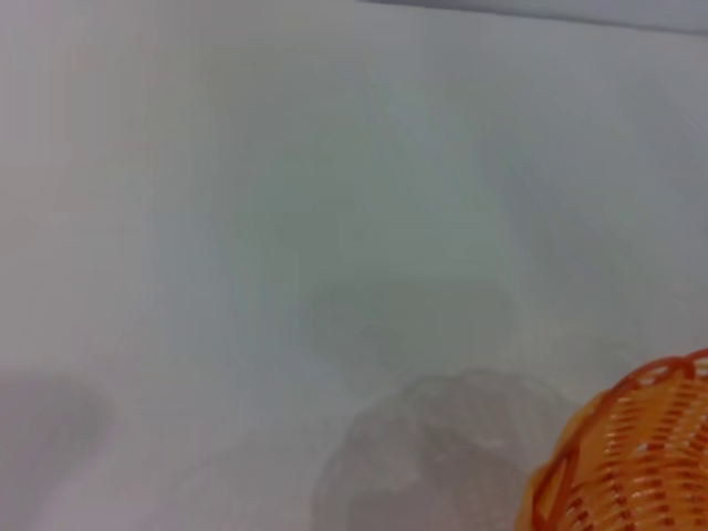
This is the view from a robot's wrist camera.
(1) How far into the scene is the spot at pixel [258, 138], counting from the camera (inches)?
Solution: 12.7
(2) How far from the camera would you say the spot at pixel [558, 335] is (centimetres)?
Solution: 35.7
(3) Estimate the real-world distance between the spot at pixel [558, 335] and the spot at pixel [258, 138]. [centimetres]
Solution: 18.5
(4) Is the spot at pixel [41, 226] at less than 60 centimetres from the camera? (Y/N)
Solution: Y
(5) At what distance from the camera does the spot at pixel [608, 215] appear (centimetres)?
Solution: 42.9
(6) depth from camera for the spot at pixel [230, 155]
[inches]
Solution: 12.3
